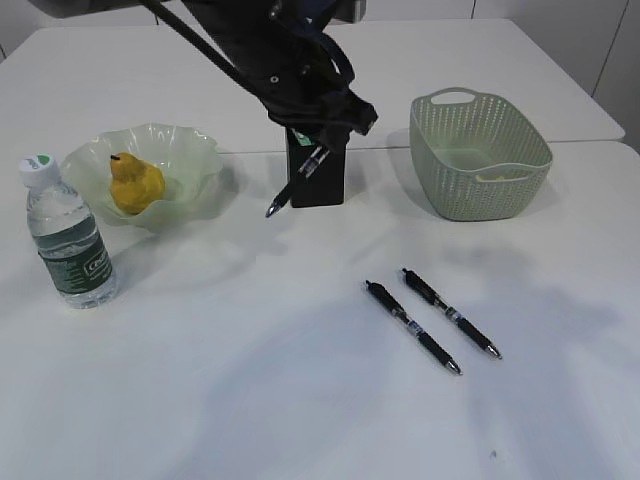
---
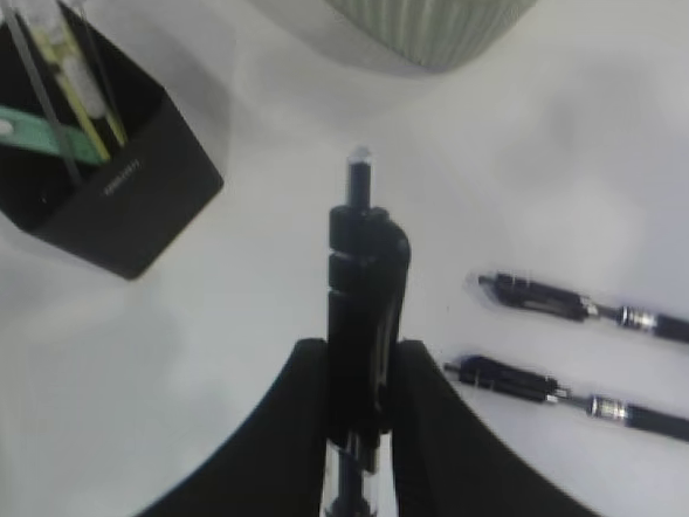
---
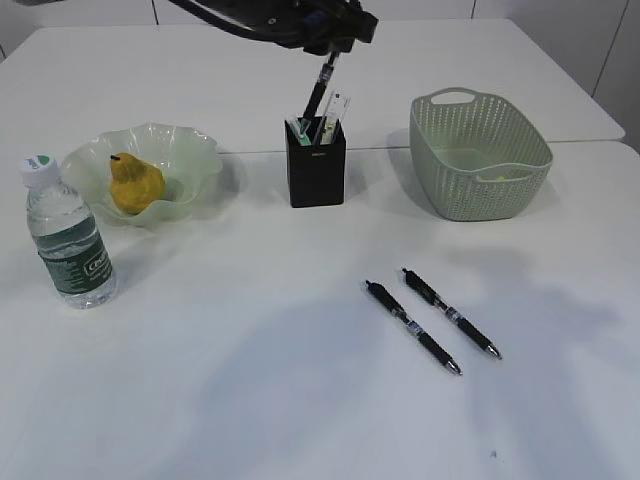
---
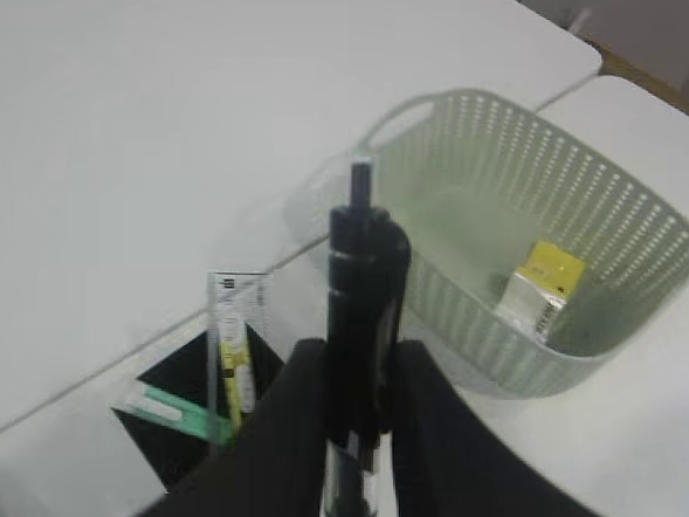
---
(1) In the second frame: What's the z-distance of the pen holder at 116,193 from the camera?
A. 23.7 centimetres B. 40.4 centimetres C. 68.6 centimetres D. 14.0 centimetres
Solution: A
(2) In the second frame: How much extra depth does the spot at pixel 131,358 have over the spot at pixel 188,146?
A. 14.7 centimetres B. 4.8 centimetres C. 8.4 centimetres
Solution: B
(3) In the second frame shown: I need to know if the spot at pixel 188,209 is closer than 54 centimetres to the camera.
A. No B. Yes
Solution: B
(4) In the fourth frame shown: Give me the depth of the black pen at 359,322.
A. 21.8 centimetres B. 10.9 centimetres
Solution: B
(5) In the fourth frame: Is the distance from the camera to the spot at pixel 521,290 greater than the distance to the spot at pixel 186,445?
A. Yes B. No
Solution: A
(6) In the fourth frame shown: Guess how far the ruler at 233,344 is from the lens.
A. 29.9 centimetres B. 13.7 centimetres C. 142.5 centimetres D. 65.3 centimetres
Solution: A
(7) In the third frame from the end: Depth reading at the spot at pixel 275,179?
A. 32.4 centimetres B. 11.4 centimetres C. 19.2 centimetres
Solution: A
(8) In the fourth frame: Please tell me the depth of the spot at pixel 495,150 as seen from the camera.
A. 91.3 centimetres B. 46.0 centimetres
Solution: B
